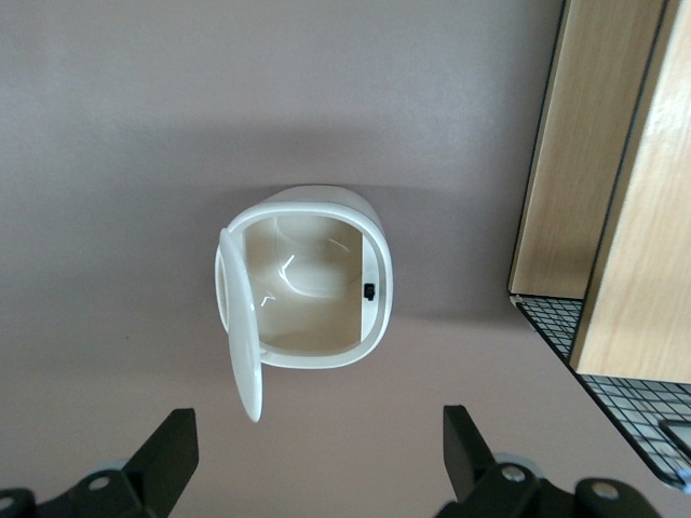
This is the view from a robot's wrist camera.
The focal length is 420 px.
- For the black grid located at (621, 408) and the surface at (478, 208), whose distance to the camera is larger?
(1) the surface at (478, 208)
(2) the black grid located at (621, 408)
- (1) the surface at (478, 208)
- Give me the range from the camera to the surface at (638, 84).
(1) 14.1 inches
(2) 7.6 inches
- (1) 14.1 inches
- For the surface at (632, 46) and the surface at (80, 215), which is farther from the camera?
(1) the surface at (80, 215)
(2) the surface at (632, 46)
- (1) the surface at (80, 215)
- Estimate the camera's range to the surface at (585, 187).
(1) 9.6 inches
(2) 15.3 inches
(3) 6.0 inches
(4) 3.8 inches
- (2) 15.3 inches
